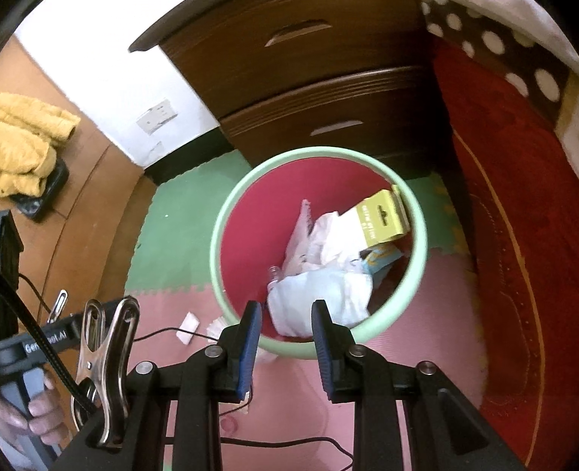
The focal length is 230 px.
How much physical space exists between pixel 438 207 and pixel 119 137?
1184mm

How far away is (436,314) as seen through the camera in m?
0.35

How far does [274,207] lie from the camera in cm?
35.3

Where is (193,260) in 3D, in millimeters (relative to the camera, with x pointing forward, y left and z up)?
(660, 291, -72)

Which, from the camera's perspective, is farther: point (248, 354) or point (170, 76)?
point (170, 76)

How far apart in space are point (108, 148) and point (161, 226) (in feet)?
1.48

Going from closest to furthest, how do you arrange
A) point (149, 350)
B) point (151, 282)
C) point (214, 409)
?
point (214, 409), point (149, 350), point (151, 282)

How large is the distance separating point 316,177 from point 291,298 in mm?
174

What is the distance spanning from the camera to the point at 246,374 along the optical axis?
0.07 meters

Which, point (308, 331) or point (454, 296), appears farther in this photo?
point (454, 296)

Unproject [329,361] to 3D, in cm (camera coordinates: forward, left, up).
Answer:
(7.3, -1.4, -4.5)

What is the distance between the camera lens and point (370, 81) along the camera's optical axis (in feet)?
1.01

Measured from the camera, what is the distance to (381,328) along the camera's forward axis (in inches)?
6.44

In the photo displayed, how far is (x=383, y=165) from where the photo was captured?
241 millimetres

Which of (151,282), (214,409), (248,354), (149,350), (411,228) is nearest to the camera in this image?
(214,409)

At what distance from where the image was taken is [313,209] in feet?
1.20

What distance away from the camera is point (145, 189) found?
94.8 centimetres

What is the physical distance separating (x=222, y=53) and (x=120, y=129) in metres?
0.78

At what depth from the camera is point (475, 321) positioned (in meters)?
0.31

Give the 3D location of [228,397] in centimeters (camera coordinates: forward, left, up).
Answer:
(6.3, 2.1, -5.4)

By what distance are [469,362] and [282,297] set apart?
0.38 m

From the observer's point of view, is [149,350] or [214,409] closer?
[214,409]

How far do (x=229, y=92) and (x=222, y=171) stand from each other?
522 mm
